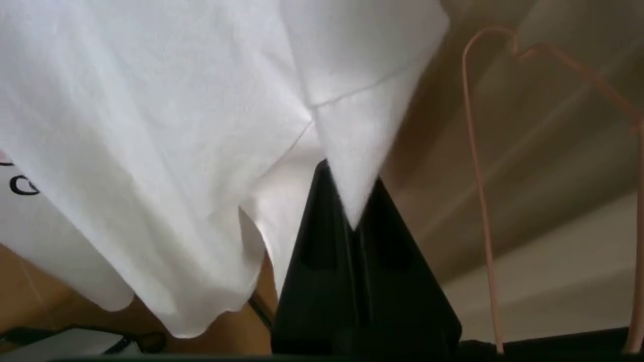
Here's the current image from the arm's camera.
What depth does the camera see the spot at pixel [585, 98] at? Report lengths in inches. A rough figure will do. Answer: 13 inches
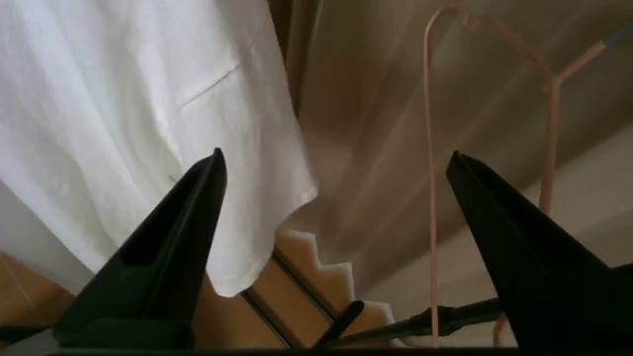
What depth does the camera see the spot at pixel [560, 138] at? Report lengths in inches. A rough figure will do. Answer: 14 inches
